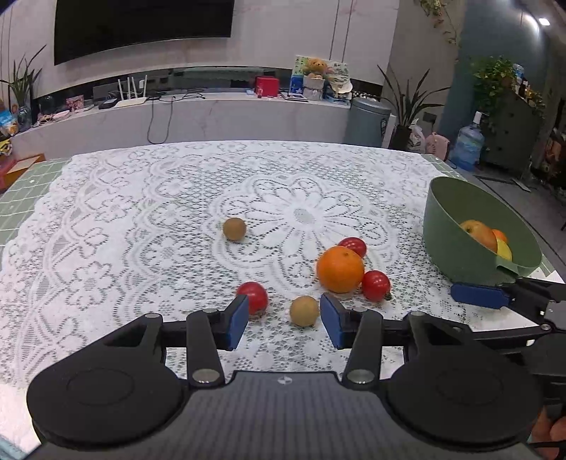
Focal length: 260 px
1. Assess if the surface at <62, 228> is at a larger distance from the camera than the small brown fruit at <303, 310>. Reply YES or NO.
YES
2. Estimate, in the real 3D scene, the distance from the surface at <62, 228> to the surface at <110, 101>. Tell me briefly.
Looks like 152.5 cm.
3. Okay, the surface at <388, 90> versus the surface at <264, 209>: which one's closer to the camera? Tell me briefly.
The surface at <264, 209>, I think.
